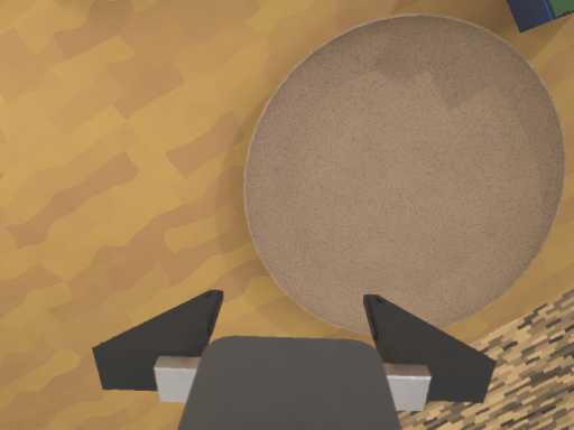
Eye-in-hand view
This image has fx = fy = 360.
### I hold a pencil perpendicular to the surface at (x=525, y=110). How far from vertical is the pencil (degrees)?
30

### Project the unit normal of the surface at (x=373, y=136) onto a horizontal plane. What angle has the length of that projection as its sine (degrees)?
0

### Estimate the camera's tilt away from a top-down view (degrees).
14

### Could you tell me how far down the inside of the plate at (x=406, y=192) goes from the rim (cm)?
2.1

